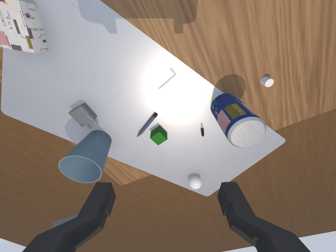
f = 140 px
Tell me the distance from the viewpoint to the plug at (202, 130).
38.2cm
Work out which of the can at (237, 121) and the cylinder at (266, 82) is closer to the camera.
the can
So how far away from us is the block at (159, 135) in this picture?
35.9cm
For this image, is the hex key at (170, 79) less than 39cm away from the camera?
yes
